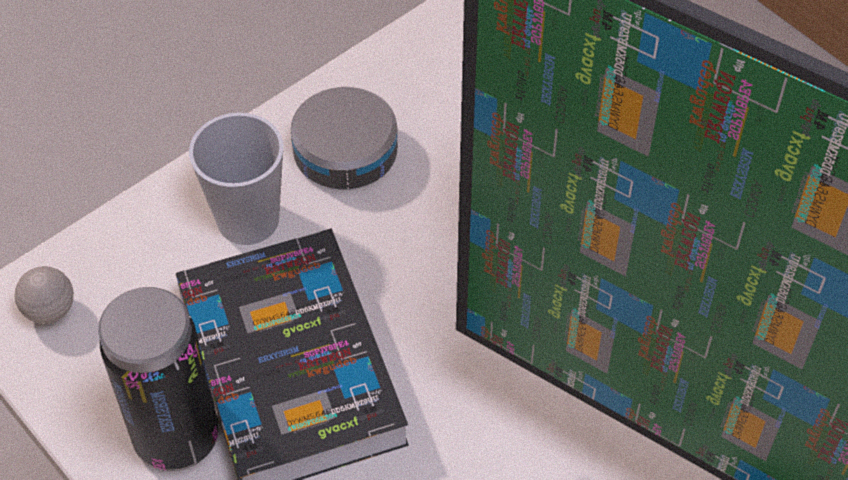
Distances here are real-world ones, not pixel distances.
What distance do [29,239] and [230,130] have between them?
1067 millimetres

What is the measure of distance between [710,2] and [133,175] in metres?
0.938

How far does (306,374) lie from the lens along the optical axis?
1072 millimetres

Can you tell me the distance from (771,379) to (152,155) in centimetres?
150.5

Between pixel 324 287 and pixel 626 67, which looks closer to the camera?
pixel 626 67

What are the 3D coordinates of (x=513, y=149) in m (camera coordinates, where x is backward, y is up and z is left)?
(-0.830, 0.050, -0.049)

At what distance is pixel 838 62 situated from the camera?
7.584 feet

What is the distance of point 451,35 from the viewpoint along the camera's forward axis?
1.301 metres

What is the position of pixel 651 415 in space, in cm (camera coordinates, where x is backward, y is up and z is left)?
(-94.9, -11.0, -14.3)

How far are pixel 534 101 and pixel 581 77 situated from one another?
4.3 centimetres

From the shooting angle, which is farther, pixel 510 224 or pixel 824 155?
pixel 510 224

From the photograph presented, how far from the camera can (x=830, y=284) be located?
753mm

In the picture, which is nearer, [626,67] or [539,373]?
[626,67]

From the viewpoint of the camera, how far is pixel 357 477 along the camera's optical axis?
1.061 meters

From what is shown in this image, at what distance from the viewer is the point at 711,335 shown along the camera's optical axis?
33.34 inches

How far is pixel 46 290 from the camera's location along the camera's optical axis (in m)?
1.104

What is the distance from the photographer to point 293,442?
1.041m
